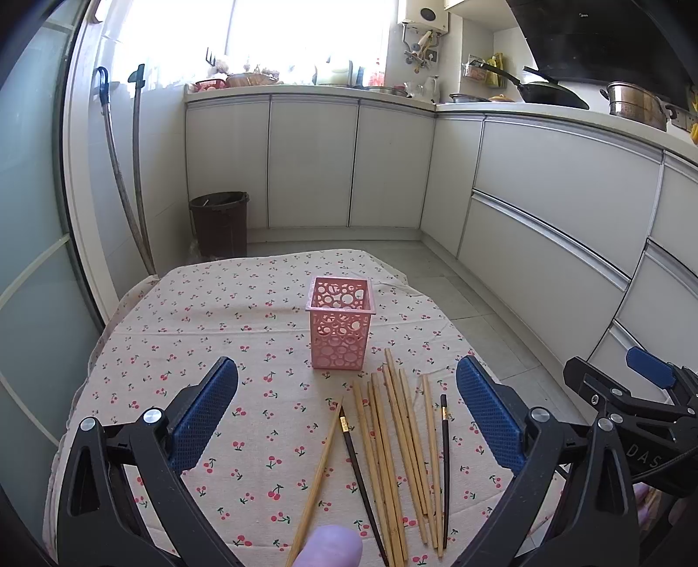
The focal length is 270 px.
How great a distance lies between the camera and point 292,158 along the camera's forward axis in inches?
44.03

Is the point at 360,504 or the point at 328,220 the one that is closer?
the point at 360,504

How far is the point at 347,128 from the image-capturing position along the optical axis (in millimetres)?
1094

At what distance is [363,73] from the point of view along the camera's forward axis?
4.470ft

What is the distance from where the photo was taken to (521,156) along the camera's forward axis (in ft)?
2.237

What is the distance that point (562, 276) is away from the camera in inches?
23.51

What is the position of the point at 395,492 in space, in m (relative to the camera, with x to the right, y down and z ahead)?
(0.046, 0.202, 0.202)

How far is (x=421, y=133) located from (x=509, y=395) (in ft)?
4.555

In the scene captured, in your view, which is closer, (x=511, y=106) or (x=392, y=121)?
(x=511, y=106)

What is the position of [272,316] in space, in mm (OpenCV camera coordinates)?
(-126, 52, 431)

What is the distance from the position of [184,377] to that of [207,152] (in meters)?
1.098

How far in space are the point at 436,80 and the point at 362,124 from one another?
0.854 metres

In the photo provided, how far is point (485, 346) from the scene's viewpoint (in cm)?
78.5

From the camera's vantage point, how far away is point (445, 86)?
1.357 metres

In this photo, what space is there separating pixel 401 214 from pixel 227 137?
0.964m

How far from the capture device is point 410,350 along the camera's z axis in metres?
0.391

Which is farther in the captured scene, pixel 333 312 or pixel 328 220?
pixel 328 220
